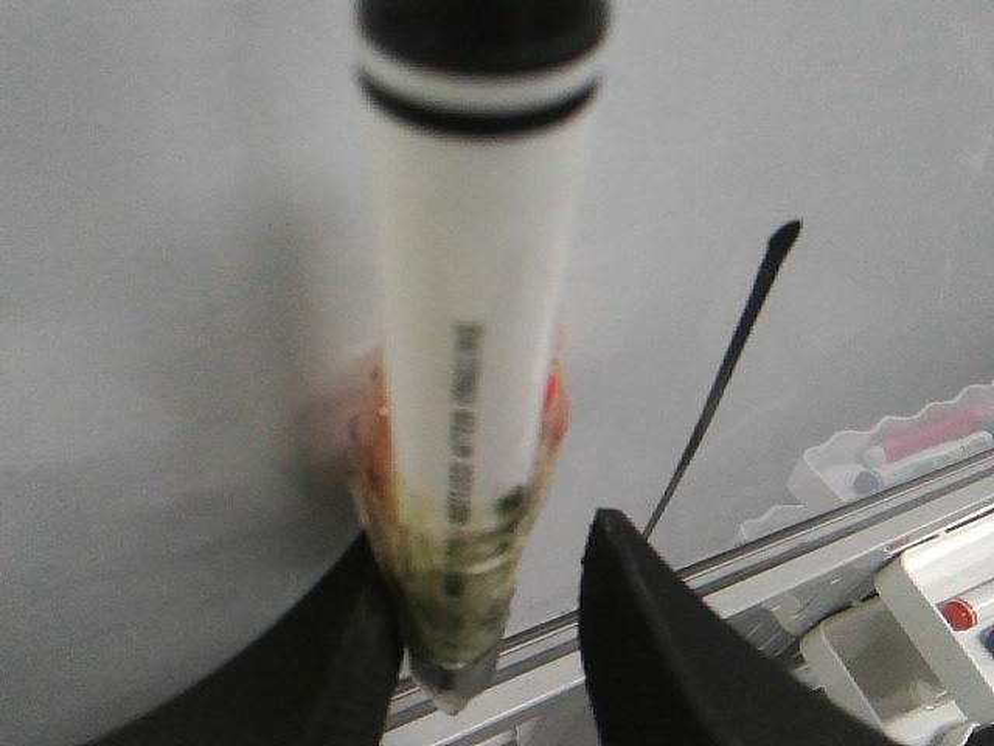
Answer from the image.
- EE-frame vertical error the taped marker pen @ (482,86): 7.0 cm up
- the taped marker pen @ (482,86) observed depth: 5.0 cm
